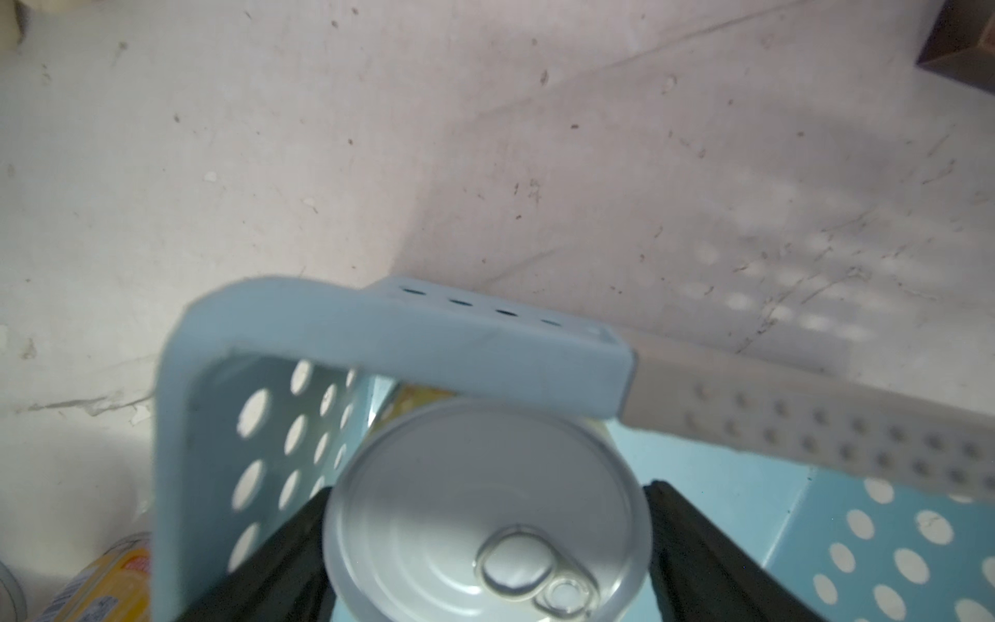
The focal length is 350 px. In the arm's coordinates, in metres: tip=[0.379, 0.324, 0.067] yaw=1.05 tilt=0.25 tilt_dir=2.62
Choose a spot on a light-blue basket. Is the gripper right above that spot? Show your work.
Light-blue basket: at (882, 551)
Where the gripper would land: (494, 503)
Gap right in the picture ≈ 0.138 m
Gap up in the picture ≈ -0.035 m
Picture right, in the arm's axes = (cos(yaw), sin(yaw)) = (cos(1.05), sin(1.05)) = (0.498, 0.867)
Picture up, in the arm's axes = (-sin(yaw), cos(yaw)) = (-0.867, 0.498)
Move = gap right * picture right + gap up * picture up = 0.138 * (0.498, 0.867) + (-0.035) * (-0.867, 0.498) = (0.099, 0.102) m
Goal = tip + move = (0.379, 0.324) + (0.099, 0.102) = (0.478, 0.426) m
Length of the move = sqrt(0.099^2 + 0.102^2) = 0.142 m
Lined up (within 0.02 m)? 0.142 >= 0.02, so no
